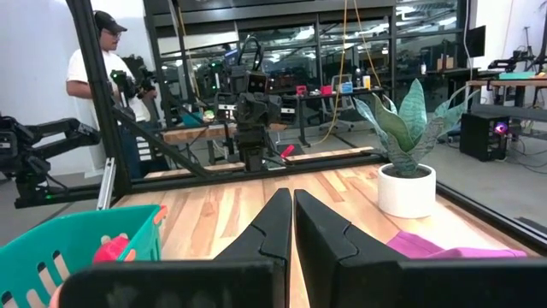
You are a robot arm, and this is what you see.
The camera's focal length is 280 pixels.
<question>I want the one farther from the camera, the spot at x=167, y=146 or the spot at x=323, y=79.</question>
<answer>spot at x=323, y=79</answer>
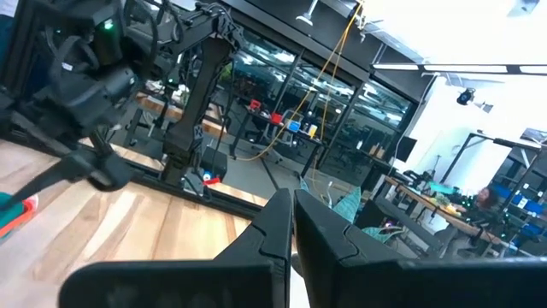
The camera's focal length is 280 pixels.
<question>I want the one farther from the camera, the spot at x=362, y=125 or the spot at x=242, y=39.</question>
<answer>spot at x=362, y=125</answer>
